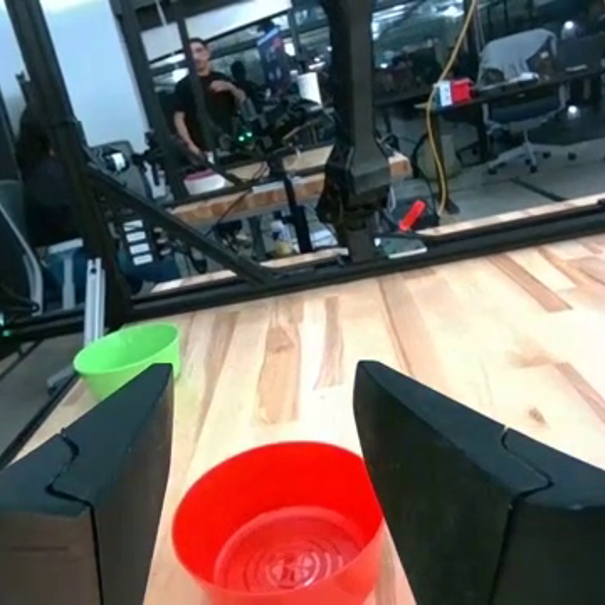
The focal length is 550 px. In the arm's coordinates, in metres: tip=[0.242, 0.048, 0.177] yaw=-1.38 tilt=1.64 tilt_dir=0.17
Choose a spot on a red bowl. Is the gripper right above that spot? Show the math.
Red bowl: pixel (279, 513)
Going straight down, the gripper lands: below the picture
Gap right in the picture: about -0.029 m
Gap up in the picture: about 0.204 m
Picture right, in the arm's axes = (cos(yaw), sin(yaw)) = (cos(-1.38), sin(-1.38)) = (0.190, -0.982)
Picture up, in the arm's axes = (-sin(yaw), cos(yaw)) = (0.982, 0.190)
Move = gap right * picture right + gap up * picture up = -0.029 * (0.190, -0.982) + 0.204 * (0.982, 0.190) = (0.195, 0.067) m
Goal = tip + move = (0.242, 0.048) + (0.195, 0.067) = (0.437, 0.115) m
Length of the move = sqrt(0.195^2 + 0.067^2) = 0.206 m
Lined up (within 0.02 m)? 0.206 >= 0.02, so no
